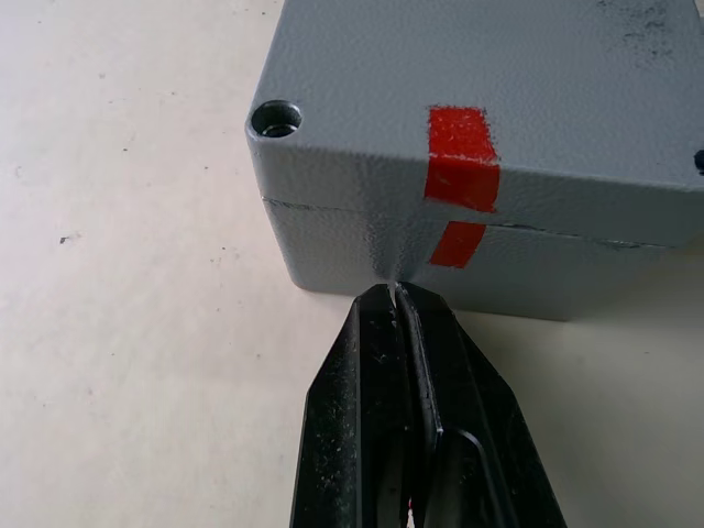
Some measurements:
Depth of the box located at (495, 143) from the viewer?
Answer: 6.5 centimetres
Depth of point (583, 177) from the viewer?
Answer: 6.3 centimetres
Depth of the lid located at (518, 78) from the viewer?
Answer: 7.3 centimetres
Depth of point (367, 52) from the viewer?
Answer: 7.5 centimetres
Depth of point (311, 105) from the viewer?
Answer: 7.0 centimetres
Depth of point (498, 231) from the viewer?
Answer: 7.7 centimetres
